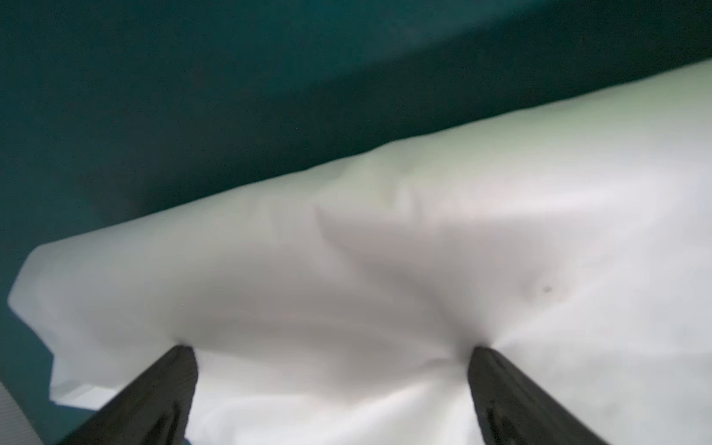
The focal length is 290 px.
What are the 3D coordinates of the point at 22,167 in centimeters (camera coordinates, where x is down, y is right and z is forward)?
(-1.9, -12.3, 9.7)

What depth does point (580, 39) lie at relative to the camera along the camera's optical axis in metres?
0.081

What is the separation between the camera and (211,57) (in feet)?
0.269

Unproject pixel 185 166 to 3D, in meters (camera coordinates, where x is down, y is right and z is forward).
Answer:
(-0.019, -0.060, 0.097)

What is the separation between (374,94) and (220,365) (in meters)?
0.104

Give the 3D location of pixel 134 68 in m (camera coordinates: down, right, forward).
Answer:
(-0.045, -0.070, 0.083)

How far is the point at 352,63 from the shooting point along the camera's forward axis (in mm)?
83

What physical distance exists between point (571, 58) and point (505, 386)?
0.085 m

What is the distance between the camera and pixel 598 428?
126mm

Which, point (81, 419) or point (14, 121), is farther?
point (81, 419)

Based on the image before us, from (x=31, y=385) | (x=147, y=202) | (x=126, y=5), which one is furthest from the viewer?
(x=31, y=385)

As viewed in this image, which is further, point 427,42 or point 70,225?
point 70,225

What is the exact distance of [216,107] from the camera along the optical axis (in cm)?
8.8

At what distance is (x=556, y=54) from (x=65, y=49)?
0.146m

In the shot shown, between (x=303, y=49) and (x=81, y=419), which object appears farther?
(x=81, y=419)

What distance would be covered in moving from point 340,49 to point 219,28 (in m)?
0.036

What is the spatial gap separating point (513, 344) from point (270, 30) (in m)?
0.127

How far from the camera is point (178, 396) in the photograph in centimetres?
8.6

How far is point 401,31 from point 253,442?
15.6 centimetres

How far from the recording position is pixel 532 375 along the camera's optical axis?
0.115 m

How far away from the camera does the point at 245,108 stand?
0.290 feet

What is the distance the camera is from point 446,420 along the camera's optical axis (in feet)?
0.401

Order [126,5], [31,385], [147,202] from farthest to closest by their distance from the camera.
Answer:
[31,385]
[147,202]
[126,5]
